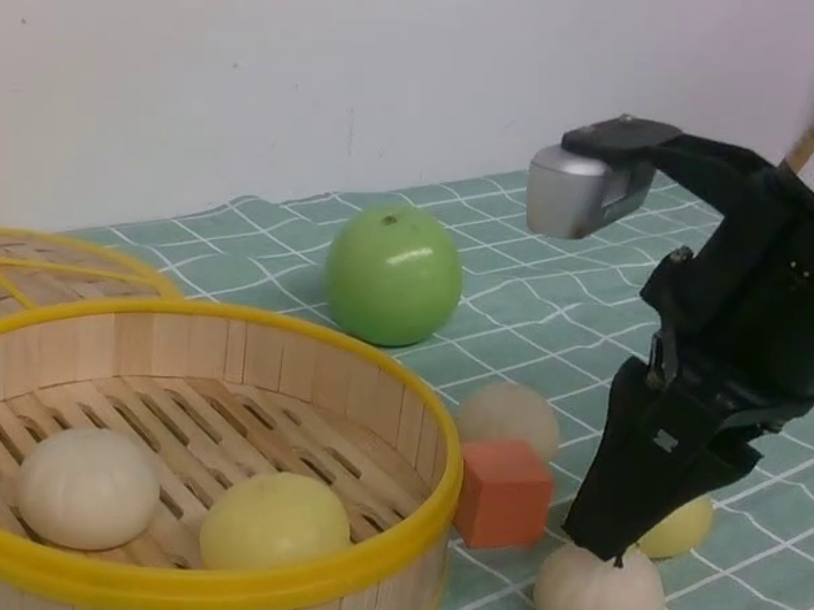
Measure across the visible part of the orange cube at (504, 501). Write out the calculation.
Real size ≈ 4.7 cm
Endpoints: (504, 440), (504, 546)
Apparent size = 546 - 440 = 106 px
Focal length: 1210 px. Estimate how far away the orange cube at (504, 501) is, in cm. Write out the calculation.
Distance from the camera = focal length × real size / apparent size = 1210 × 4.7 / 106 = 53.7 cm
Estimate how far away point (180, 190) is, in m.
0.804
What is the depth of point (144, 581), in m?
0.374
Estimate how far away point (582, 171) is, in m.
0.380
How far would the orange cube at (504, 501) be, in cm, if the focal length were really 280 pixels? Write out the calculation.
Distance from the camera = focal length × real size / apparent size = 280 × 4.7 / 106 = 12.4 cm
